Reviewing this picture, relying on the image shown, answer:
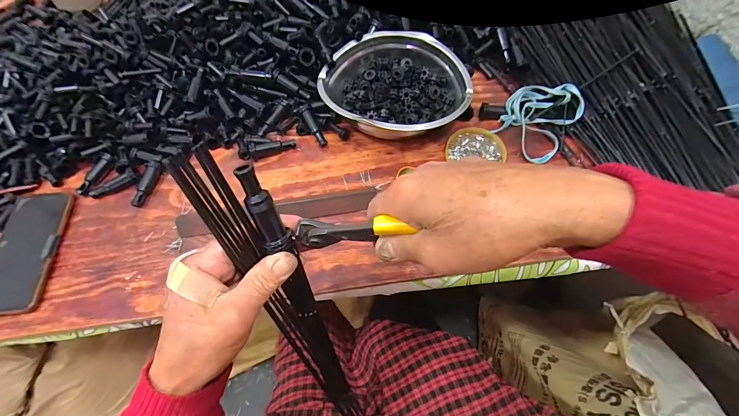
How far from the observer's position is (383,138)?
0.511 metres

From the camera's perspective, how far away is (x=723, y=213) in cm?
13.5

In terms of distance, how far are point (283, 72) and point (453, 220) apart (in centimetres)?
45.0

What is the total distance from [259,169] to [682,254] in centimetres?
46.6

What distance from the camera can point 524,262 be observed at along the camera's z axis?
0.424 meters

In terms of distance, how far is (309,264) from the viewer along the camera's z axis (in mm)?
426

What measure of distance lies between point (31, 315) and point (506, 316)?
3.195 feet

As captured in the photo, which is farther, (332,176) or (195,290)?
(332,176)

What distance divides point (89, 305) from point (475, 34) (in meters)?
0.677

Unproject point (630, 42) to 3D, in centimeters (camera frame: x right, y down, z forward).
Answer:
(41.1, -26.1, 52.7)

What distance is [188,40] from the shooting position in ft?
1.786

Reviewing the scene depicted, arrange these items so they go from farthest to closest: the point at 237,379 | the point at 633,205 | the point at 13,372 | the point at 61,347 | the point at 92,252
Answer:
the point at 237,379
the point at 61,347
the point at 13,372
the point at 92,252
the point at 633,205

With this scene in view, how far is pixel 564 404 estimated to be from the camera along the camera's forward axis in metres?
0.634

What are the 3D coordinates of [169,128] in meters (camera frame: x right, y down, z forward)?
(-0.306, -0.122, 0.511)

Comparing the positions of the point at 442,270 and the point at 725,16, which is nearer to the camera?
the point at 442,270

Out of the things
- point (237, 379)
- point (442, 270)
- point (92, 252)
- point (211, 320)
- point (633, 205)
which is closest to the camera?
point (633, 205)

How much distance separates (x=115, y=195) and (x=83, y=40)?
240 mm

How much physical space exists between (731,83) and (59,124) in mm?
978

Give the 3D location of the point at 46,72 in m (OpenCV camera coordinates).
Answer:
(-0.476, -0.200, 0.492)

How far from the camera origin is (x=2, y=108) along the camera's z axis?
0.489 m

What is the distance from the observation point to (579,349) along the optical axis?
0.752 m

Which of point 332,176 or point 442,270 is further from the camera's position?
point 332,176

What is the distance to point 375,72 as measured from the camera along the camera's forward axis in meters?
0.526
